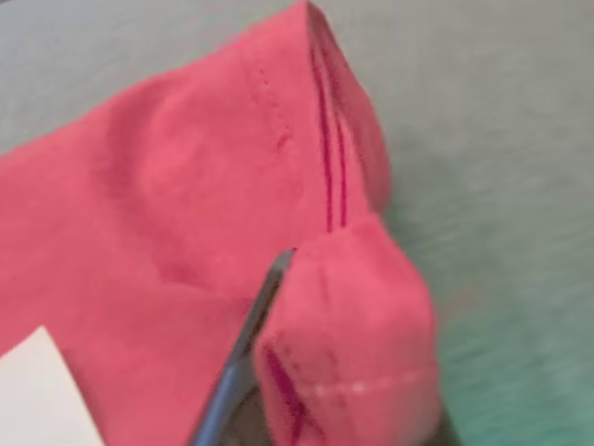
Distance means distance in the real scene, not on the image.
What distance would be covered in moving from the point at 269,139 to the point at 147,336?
4.8 centimetres

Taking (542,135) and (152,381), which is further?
(542,135)

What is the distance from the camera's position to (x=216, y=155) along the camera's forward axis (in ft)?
0.432

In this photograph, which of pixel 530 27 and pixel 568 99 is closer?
pixel 568 99

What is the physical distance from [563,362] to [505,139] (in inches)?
2.35

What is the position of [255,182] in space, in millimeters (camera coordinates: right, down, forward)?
(-9, -9, 126)

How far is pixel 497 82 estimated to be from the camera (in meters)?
0.158

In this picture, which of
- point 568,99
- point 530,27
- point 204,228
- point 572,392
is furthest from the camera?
point 530,27

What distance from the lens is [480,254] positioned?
0.411 feet

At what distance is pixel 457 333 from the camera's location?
4.53 inches

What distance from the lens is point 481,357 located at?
0.112 m

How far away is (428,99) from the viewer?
159mm

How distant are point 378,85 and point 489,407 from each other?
0.094 metres

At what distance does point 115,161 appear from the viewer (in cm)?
14.1

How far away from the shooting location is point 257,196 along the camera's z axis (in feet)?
0.411

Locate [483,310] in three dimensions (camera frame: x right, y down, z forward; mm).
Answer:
(38, 18, 117)

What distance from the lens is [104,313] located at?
0.403 ft

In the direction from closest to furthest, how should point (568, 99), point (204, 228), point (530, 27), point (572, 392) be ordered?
point (572, 392) < point (204, 228) < point (568, 99) < point (530, 27)

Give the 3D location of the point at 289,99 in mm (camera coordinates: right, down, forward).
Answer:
(-1, -26, 123)

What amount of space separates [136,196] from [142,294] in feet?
0.088

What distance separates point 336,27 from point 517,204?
89 millimetres

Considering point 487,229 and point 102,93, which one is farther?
point 102,93
